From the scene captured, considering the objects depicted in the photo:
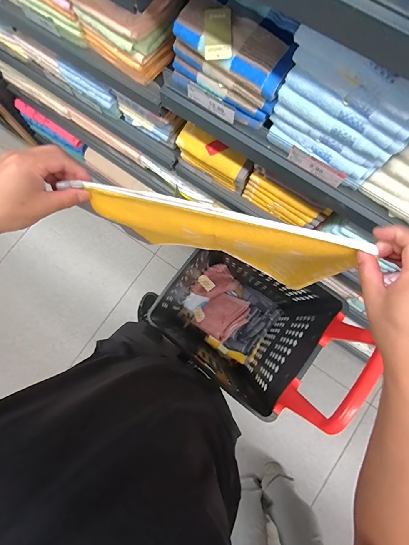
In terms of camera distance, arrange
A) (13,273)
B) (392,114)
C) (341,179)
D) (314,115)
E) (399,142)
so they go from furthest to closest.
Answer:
(13,273) → (341,179) → (314,115) → (399,142) → (392,114)

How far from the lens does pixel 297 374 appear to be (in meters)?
0.814

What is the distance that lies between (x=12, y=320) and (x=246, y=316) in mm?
1281

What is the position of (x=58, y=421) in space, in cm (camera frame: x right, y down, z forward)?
(-13.6, 13.9, 28.3)

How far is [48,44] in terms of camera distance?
2.596 ft

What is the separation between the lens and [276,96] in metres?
0.468

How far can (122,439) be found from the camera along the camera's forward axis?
28.4 centimetres

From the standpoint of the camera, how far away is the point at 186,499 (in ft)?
0.859

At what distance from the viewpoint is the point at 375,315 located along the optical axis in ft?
0.990

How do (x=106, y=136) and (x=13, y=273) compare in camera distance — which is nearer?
(x=106, y=136)

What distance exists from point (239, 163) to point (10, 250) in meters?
1.466

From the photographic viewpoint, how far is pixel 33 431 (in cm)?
26.3

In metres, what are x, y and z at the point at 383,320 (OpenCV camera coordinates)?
(0.173, 0.046, 0.293)

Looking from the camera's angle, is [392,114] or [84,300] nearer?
[392,114]

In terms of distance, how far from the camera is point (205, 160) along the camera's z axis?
73.6 cm

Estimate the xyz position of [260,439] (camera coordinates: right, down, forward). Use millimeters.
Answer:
(275, 822, 1491)

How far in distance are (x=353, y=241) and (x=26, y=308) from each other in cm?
175.8

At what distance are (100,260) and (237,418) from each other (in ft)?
3.568

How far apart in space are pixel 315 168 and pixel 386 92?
185 mm

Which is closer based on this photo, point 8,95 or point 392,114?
point 392,114

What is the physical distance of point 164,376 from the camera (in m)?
0.428

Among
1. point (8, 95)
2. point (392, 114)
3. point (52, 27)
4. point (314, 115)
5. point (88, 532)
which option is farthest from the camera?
point (8, 95)

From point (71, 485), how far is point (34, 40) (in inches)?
43.89
